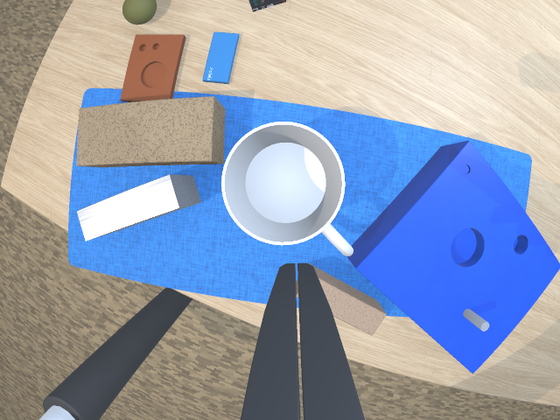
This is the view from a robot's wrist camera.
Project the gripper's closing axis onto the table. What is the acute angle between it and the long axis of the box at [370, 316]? 32°
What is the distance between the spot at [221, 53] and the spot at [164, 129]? 11.5 centimetres
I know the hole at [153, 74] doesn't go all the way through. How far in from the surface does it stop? 0.5 centimetres
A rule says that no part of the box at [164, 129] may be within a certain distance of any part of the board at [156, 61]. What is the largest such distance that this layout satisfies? 0.8 centimetres
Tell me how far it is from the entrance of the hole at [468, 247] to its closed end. 1.6 centimetres
